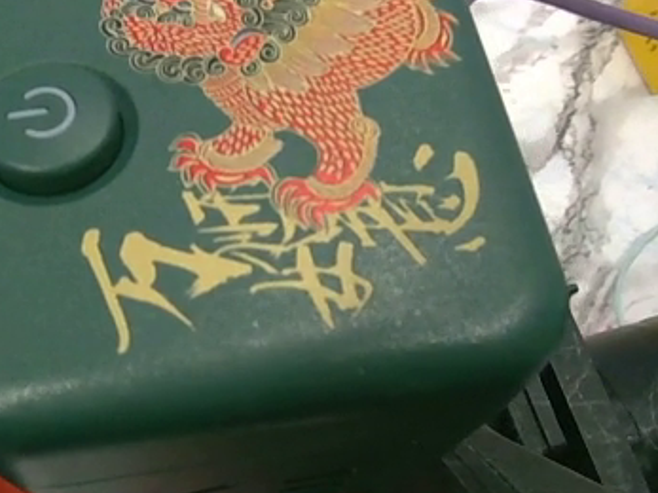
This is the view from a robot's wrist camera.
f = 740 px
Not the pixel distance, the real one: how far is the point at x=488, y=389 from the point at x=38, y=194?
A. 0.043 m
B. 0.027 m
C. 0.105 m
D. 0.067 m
A.

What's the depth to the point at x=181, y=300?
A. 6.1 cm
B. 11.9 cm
A.

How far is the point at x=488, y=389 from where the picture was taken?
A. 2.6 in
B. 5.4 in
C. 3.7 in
A.

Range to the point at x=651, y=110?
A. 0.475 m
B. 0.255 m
A.

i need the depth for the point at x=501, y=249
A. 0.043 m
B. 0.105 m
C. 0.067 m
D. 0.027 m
C.

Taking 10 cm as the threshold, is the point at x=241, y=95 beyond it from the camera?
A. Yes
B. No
B.

